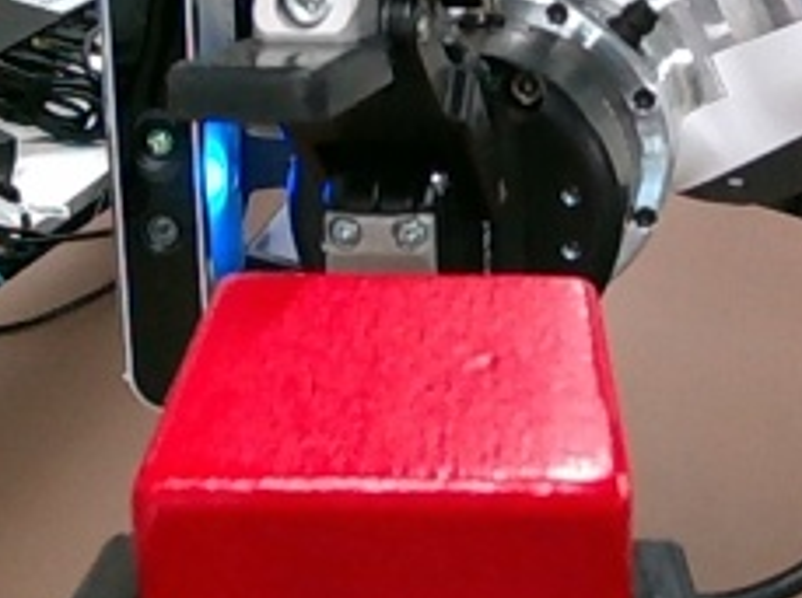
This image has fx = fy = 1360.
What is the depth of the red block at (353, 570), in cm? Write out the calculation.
True size ≈ 4.9 cm
Edge pixels: (138, 570), (632, 570)
Apparent size = 632 − 138 = 494 px
Distance from the camera = focal length × true size ÷ apparent size = 1360 × 4.9 ÷ 494 = 13.5 cm
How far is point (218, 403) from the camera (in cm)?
14.7
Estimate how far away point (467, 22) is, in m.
0.31
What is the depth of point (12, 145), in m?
1.05
